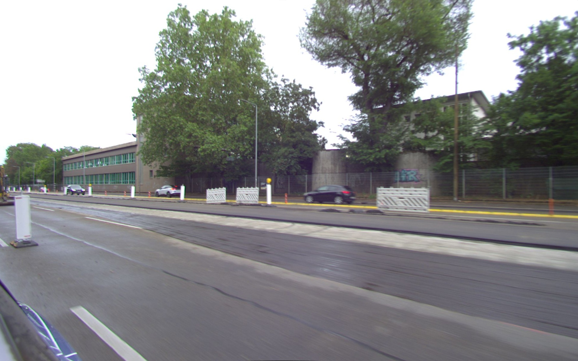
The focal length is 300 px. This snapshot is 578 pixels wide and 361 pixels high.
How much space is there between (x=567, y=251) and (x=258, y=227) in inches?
310

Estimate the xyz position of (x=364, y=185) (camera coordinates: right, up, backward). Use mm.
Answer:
(8488, -604, -31994)

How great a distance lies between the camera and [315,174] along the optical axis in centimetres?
3357

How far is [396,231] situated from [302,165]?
26377 millimetres

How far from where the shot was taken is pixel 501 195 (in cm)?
2322

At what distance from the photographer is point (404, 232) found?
27.5ft

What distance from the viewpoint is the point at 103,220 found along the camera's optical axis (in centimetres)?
1305

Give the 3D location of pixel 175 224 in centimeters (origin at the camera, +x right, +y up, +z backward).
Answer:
(-428, -170, -1179)

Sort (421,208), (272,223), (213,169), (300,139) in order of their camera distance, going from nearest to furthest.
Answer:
(272,223) < (421,208) < (300,139) < (213,169)

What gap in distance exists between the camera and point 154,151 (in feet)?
151

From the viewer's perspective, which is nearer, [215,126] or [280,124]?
[280,124]

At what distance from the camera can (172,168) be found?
45.7 meters

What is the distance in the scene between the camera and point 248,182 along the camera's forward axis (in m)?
40.0

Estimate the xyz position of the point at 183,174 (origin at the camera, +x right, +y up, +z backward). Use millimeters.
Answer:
(-17420, 856, -51991)

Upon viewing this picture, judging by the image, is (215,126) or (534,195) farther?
(215,126)

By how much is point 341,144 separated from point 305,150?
4592mm

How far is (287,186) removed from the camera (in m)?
39.5

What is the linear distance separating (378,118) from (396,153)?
535cm

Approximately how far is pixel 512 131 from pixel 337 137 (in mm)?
14036

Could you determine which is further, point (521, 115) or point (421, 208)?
point (521, 115)

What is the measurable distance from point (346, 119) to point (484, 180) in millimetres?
12107

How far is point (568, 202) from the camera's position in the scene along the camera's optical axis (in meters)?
18.9

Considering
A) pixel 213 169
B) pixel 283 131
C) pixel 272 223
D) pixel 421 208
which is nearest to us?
pixel 272 223
